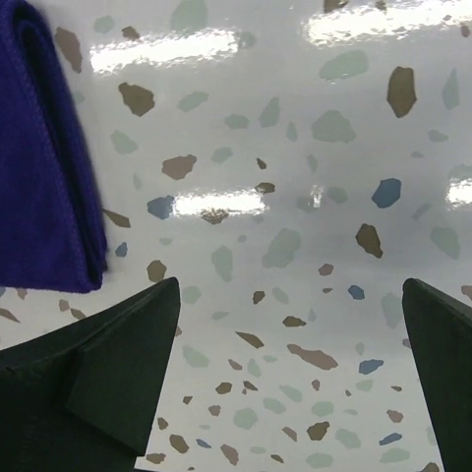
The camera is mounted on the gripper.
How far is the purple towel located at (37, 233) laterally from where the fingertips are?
0.145 metres to the left
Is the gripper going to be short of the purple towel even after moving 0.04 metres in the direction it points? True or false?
True
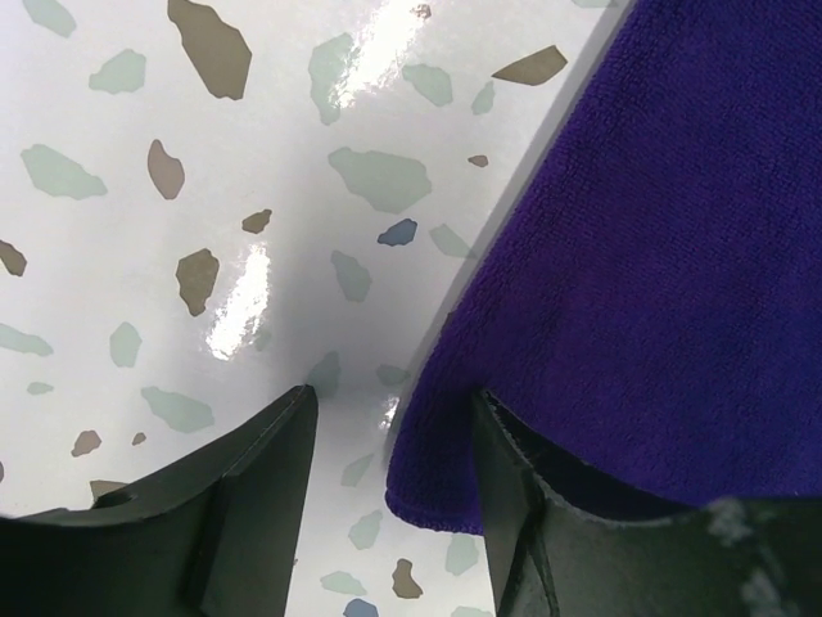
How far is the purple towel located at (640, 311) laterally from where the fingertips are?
0.073 metres to the right
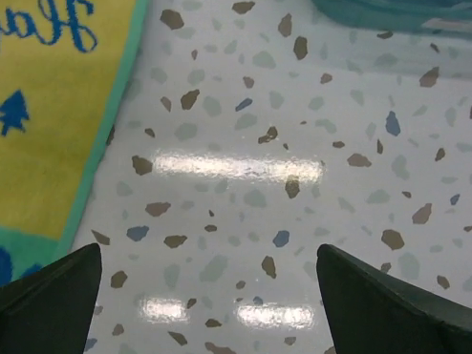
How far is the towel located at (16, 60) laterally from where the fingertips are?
0.163 metres to the left
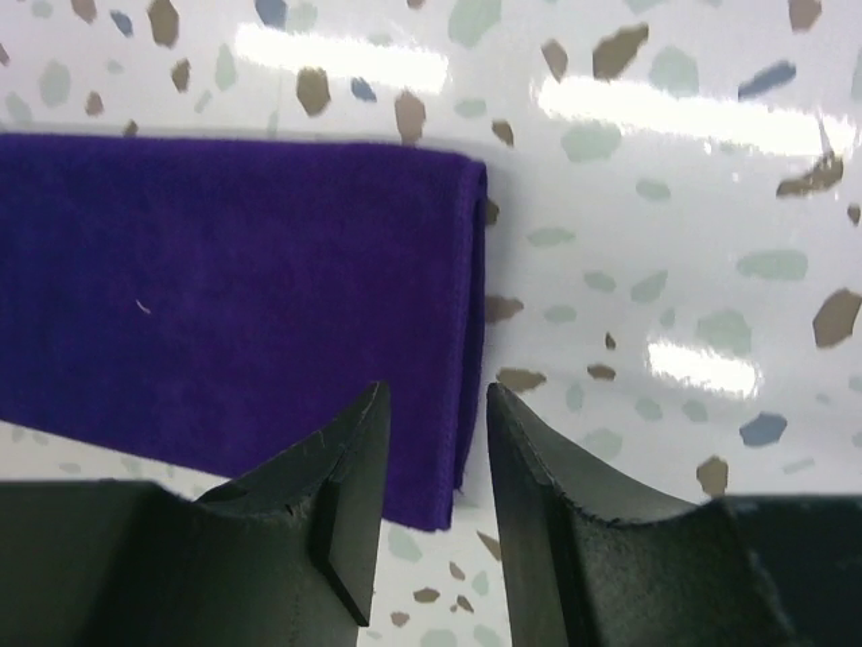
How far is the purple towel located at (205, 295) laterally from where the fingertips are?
0.103 metres to the left
